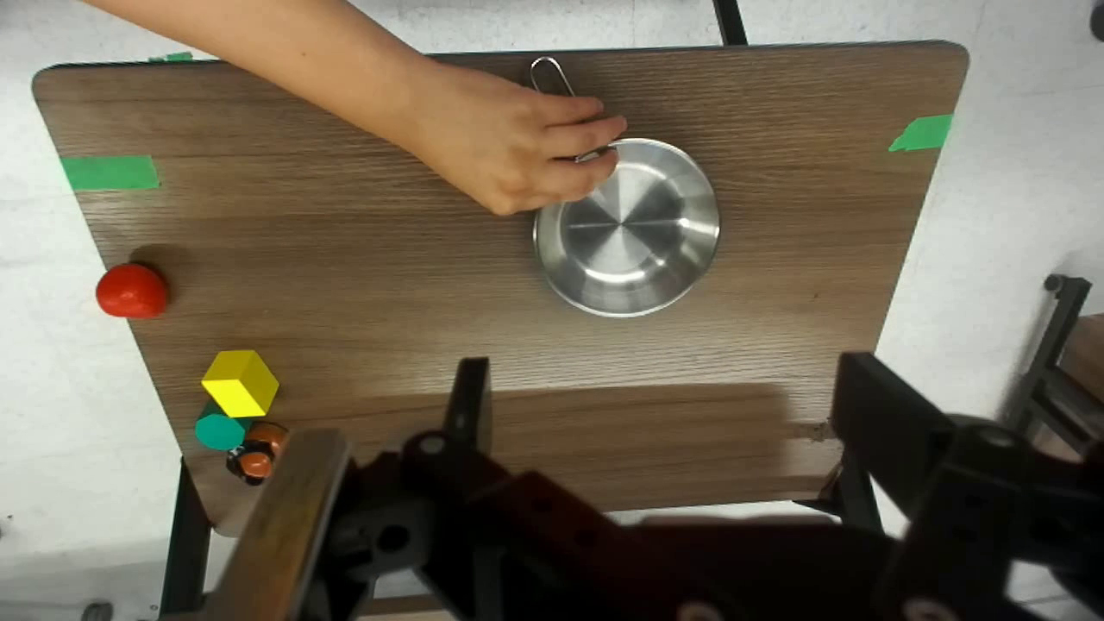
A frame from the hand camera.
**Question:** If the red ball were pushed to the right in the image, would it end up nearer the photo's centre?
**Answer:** yes

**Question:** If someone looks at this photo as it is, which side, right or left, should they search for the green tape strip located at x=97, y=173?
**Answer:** left

